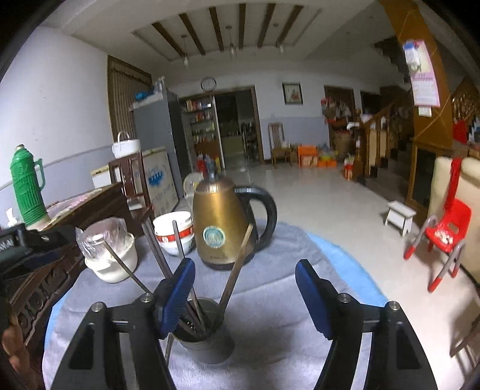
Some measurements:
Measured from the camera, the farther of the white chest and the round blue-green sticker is the white chest.
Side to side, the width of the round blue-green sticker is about 5.4 cm.
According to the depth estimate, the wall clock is 364.4 cm from the camera.
